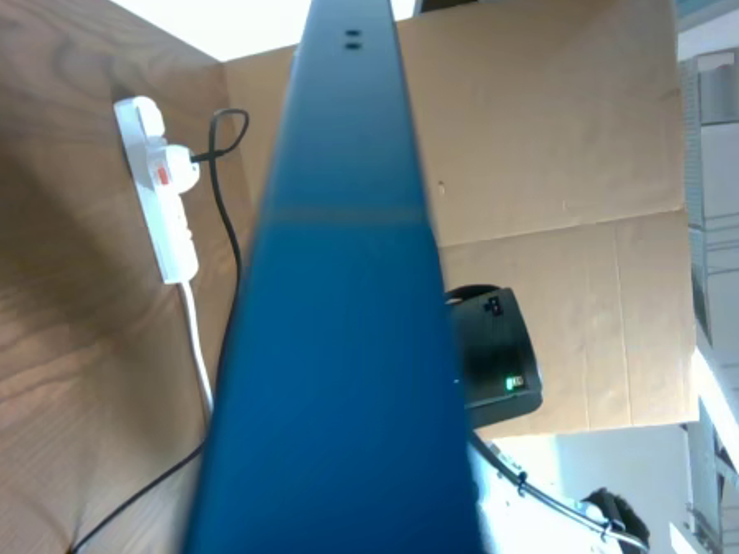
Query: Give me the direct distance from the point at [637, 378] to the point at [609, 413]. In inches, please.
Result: Best guess: 3.3 inches.
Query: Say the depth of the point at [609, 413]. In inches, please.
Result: Around 40.8 inches.
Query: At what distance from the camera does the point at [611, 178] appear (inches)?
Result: Its depth is about 36.9 inches.
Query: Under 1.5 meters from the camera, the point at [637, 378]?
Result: Yep
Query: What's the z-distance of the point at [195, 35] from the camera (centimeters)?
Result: Around 77.9 centimeters.
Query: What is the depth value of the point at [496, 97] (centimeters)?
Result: Depth: 92.1 centimeters.
